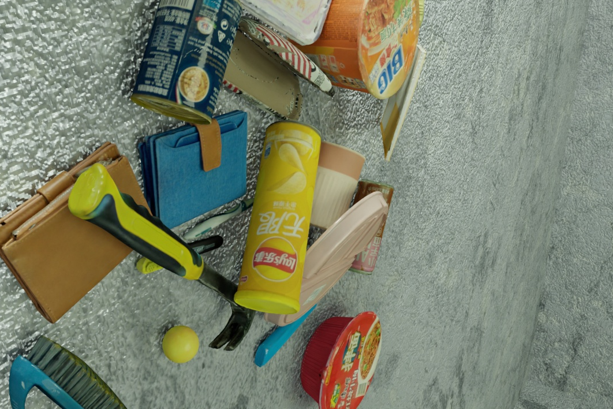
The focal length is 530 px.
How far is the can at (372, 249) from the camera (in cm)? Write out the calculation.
Edges: (377, 182), (355, 272)
Real size parallel to the image plane ≈ 14.9 cm
Apparent size = √((377 − 355)² + (272 − 182)²) = 93 px
Depth = focal length × real size ÷ apparent size = 530 × 14.9 ÷ 93 = 84.9 cm
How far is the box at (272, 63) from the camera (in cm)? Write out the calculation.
Edges: (236, 33), (334, 93)
Real size parallel to the image plane ≈ 12.8 cm
Apparent size = √((334 − 236)² + (93 − 33)²) = 115 px
Depth = focal length × real size ÷ apparent size = 530 × 12.8 ÷ 115 = 59.0 cm
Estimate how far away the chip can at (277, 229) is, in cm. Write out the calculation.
Edges: (290, 121), (265, 312)
Real size parallel to the image plane ≈ 21.8 cm
Apparent size = √((290 − 265)² + (312 − 121)²) = 193 px
Depth = focal length × real size ÷ apparent size = 530 × 21.8 ÷ 193 = 59.9 cm
